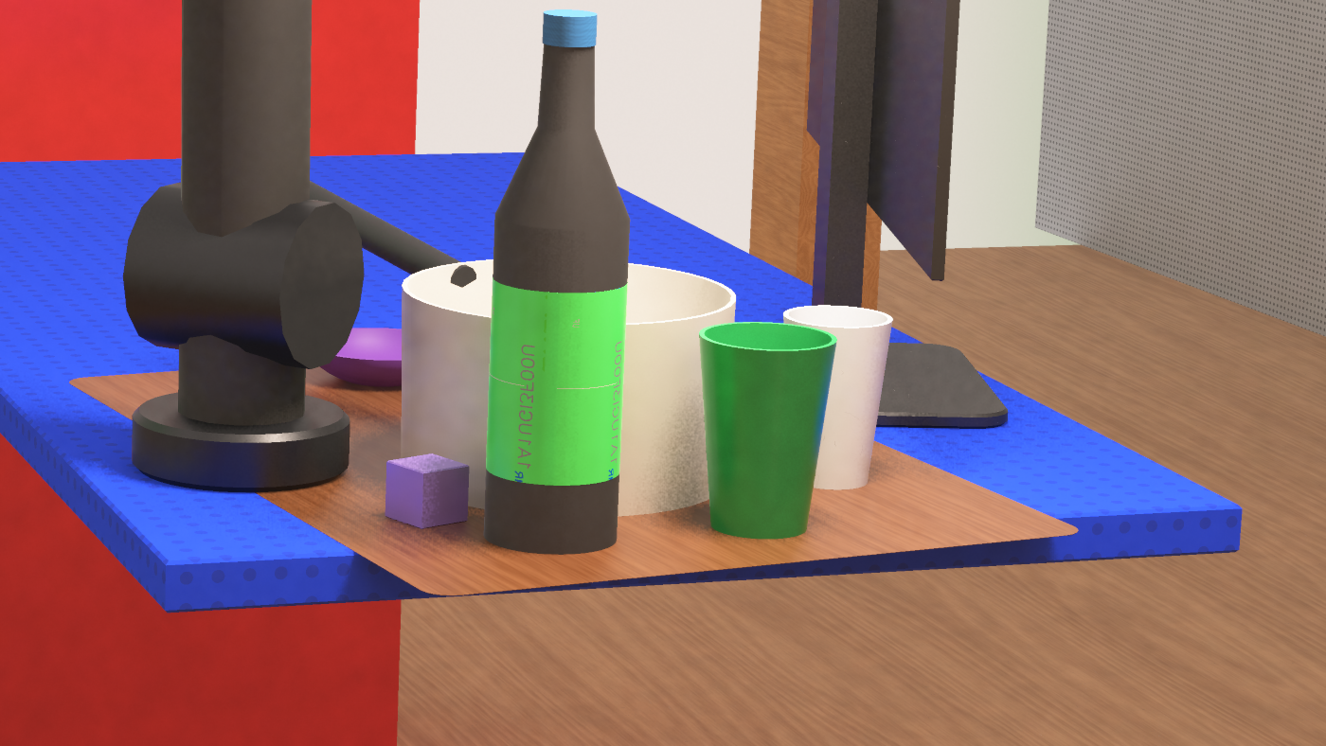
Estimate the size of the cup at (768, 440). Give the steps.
Real size ≈ 13.1 cm
Endpoints: (768, 322), (768, 539)
Apparent size = 539 - 322 = 217 px
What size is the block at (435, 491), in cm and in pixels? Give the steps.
Real size ≈ 4.7 cm
Endpoints: (385, 491), (468, 491)
Apparent size = 468 - 385 = 83 px
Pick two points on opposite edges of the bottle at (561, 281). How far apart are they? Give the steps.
Real size ≈ 7.5 cm
Endpoints: (493, 279), (627, 284)
Apparent size = √((627 - 493)² + (284 - 279)²) = 134 px
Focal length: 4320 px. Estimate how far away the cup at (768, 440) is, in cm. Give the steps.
Distance = focal length · real size / apparent size = 4320 · 13.1 / 217 = 260.8 cm
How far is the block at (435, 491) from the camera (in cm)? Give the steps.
Distance = focal length · real size / apparent size = 4320 · 4.7 / 83 = 244.6 cm
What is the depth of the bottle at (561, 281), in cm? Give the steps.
Distance = focal length · real size / apparent size = 4320 · 7.5 / 134 = 241.8 cm
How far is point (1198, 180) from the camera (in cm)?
747.5
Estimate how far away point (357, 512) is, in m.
2.500
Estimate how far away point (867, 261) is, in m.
5.943
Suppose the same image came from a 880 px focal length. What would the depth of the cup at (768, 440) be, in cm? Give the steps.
Distance = focal length · real size / apparent size = 880 · 13.1 / 217 = 53.1 cm
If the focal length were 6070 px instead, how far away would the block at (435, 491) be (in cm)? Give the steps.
Distance = focal length · real size / apparent size = 6070 · 4.7 / 83 = 343.7 cm
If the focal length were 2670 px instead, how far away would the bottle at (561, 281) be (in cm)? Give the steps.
Distance = focal length · real size / apparent size = 2670 · 7.5 / 134 = 149.4 cm
